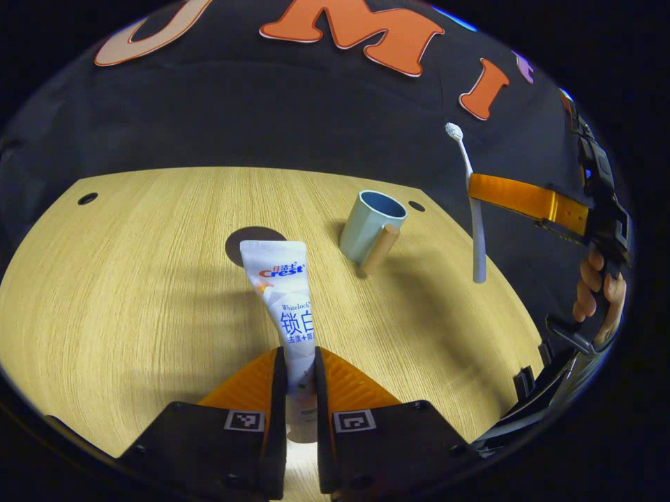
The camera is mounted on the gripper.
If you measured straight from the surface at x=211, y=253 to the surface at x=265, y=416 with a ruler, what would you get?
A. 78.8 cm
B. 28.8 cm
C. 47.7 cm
B
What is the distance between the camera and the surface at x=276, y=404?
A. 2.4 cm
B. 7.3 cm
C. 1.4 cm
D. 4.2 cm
B
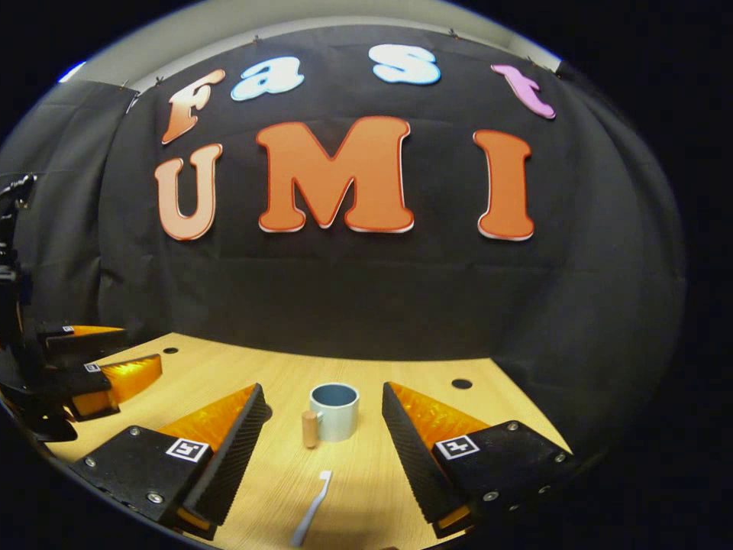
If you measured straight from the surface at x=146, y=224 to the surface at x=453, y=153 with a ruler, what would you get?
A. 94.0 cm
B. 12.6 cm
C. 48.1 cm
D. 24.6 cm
A
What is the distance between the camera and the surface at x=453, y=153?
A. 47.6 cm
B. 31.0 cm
A
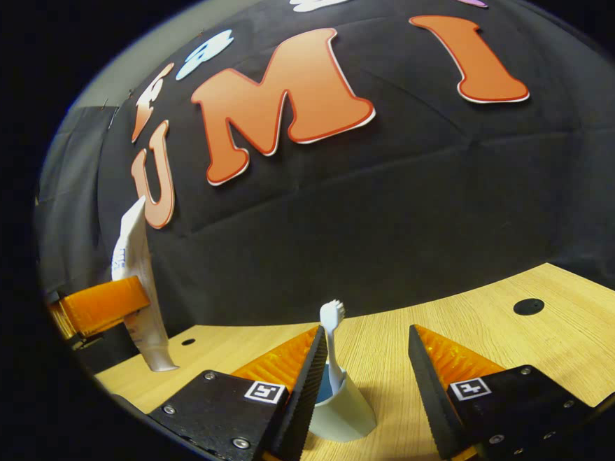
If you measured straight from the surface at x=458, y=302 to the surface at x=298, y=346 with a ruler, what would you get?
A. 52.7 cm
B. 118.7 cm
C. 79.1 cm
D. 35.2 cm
D
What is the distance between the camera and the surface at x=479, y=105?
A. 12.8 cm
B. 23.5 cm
B
